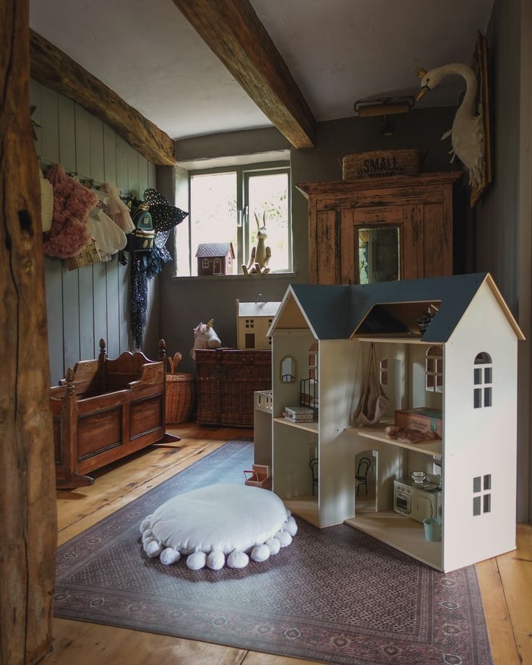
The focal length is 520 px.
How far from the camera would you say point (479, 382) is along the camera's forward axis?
226cm

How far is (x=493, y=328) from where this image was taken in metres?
2.26

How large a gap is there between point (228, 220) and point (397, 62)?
2.30m

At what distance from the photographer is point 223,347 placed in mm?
5344

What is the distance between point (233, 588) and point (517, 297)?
187cm

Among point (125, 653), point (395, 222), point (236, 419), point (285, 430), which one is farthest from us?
point (236, 419)

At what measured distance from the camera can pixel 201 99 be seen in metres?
4.38

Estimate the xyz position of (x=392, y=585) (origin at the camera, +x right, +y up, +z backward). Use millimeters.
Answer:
(489, -980, -2023)

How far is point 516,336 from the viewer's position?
7.75 ft

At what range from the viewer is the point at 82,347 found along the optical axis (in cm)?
431

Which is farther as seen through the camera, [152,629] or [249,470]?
[249,470]

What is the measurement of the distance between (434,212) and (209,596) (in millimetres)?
2923

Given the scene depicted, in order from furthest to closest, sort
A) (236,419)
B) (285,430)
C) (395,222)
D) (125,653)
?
(236,419), (395,222), (285,430), (125,653)

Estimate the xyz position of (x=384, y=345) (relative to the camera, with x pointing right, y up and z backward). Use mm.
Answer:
(633, -71, -2777)

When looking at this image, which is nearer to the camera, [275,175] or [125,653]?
[125,653]

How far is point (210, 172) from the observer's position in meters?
5.46

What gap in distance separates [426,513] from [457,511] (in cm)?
43

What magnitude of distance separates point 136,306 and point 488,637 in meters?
4.04

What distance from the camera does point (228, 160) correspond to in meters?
5.29

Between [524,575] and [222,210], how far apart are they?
4.31 metres

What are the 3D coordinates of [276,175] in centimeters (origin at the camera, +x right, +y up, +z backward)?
(11, 159, -528)

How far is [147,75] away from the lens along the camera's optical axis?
3.93 m

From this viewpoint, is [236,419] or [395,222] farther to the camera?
[236,419]
